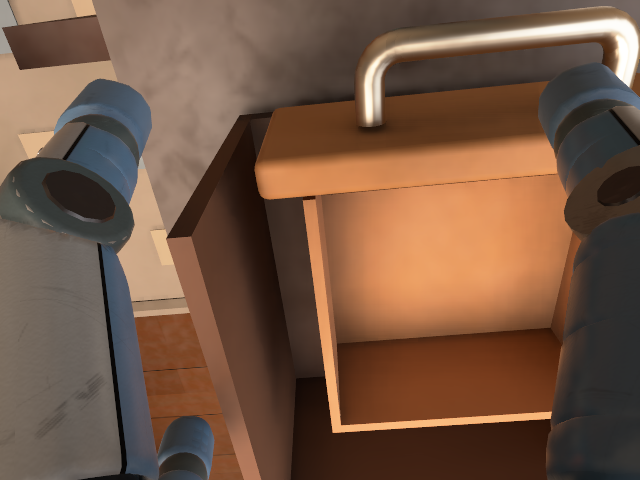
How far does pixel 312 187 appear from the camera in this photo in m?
0.159

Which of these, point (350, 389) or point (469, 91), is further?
point (350, 389)

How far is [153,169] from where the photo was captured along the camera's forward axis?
0.920ft

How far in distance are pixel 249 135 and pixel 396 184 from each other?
0.386 feet

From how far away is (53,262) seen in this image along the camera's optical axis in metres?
0.063

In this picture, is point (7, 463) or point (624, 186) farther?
point (624, 186)

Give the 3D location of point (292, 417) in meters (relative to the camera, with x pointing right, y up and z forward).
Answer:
(-0.020, -0.132, 0.321)

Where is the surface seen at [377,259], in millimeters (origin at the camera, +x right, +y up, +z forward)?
(35, -12, 262)

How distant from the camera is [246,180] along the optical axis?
227 millimetres

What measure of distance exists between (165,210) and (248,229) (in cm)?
10.2

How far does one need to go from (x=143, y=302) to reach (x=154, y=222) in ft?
1.058

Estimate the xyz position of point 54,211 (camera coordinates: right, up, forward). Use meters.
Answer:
(-0.043, 0.005, 0.070)

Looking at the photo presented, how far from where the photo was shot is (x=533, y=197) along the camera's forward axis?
24.1cm

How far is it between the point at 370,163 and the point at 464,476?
231mm

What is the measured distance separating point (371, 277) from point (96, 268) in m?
0.213

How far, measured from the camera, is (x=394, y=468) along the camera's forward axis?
287mm

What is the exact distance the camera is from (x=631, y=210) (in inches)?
2.64

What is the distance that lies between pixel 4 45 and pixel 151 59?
3.715ft

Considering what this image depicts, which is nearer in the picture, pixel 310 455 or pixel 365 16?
pixel 365 16

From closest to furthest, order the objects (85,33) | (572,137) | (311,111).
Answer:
(572,137)
(311,111)
(85,33)

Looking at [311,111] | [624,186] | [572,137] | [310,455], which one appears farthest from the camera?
[310,455]

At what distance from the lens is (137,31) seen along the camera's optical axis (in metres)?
0.239

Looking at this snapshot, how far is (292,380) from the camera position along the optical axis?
338 millimetres
